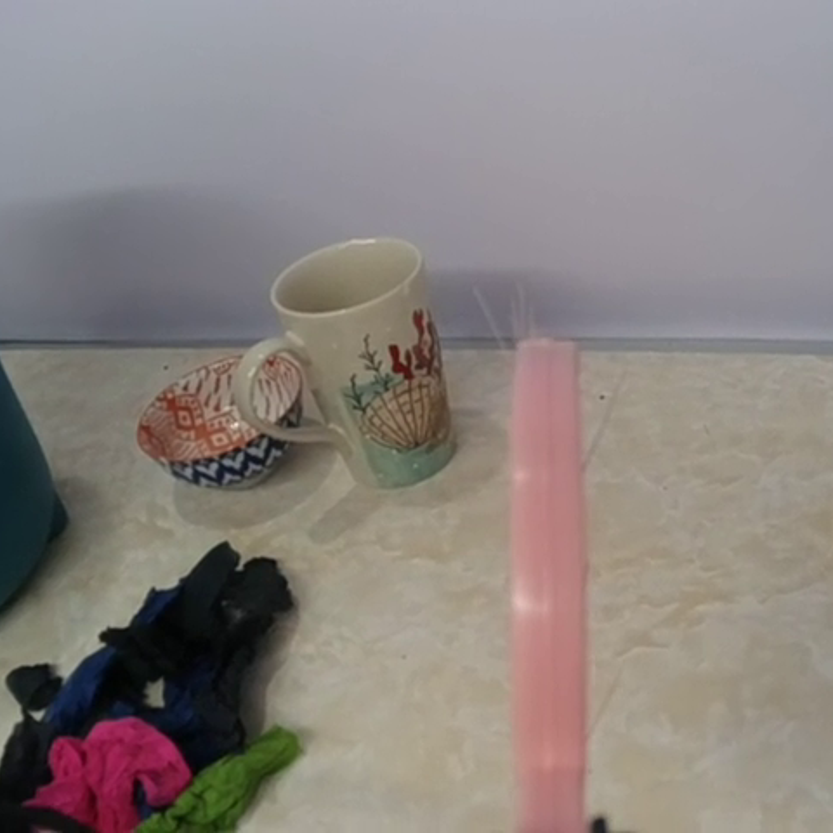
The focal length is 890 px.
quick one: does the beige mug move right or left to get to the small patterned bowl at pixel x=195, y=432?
left
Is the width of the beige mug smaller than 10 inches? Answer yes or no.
yes
